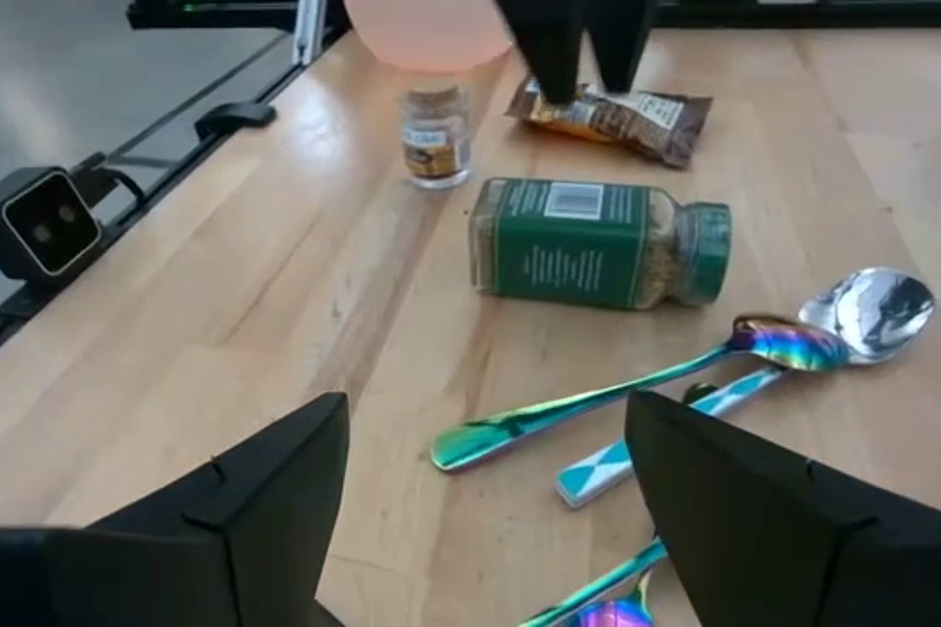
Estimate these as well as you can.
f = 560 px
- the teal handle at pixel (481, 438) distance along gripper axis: 3.1 inches.
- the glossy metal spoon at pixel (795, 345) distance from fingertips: 6.3 inches.
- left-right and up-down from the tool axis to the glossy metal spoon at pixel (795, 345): 4.9 inches to the right, 1.1 inches down.
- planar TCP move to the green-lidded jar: 2.3 inches to the right, 0.1 inches up.
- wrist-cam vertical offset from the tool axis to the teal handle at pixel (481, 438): 2.2 inches down.
